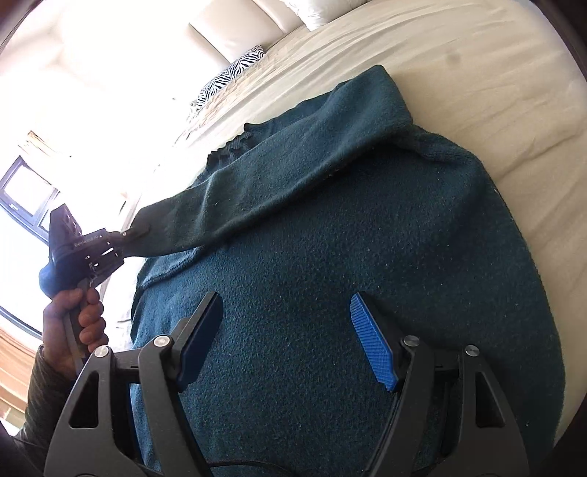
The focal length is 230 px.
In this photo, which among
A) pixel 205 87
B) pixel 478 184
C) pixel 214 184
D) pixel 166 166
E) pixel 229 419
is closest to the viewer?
pixel 478 184

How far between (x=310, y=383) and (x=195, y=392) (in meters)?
0.128

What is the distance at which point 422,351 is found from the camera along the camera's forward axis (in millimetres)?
63

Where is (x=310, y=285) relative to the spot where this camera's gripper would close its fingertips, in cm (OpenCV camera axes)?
(1.4, -0.3, 2.5)

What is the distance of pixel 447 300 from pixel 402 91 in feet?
0.735

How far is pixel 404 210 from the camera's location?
0.132 metres

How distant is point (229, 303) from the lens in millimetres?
197

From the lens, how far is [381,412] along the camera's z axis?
0.279 ft

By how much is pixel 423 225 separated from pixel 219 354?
18.8 centimetres

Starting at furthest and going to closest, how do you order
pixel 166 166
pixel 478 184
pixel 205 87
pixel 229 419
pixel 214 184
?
1. pixel 205 87
2. pixel 166 166
3. pixel 214 184
4. pixel 229 419
5. pixel 478 184

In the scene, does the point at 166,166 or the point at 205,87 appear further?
the point at 205,87

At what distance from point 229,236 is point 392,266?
16.8cm

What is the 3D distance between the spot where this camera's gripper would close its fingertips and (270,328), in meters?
0.044

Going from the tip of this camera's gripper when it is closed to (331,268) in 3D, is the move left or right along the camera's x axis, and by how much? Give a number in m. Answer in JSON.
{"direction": "right", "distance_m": 0.028}

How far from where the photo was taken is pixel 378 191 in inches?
6.01

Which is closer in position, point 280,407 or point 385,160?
point 280,407

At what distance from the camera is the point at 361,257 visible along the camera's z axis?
14.0 cm

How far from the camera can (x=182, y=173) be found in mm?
576

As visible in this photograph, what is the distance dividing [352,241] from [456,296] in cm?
7.9

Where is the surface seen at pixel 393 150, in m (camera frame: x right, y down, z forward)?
(0.084, -0.069, 0.157)

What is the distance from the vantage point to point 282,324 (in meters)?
0.153

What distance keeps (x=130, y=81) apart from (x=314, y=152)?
7.536 feet

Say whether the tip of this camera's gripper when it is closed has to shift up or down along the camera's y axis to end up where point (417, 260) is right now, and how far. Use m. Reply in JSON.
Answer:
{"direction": "up", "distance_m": 0.023}

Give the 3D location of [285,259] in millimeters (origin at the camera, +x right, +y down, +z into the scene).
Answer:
(-2, 18, 181)

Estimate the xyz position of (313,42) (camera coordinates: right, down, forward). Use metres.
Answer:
(0.088, -0.687, 0.578)

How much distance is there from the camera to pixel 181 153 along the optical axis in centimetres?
75.8
